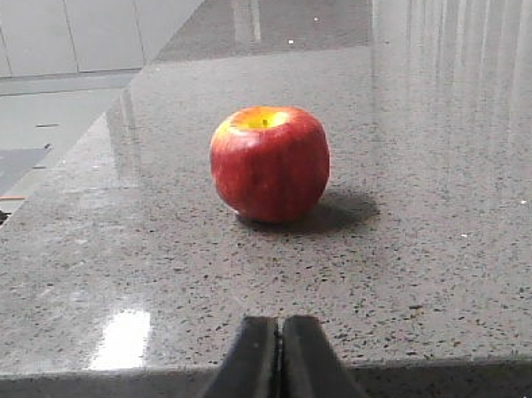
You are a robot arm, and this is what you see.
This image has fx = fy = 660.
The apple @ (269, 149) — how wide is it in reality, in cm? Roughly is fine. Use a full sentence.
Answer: The width across the apple @ (269, 149) works out to 7 centimeters.
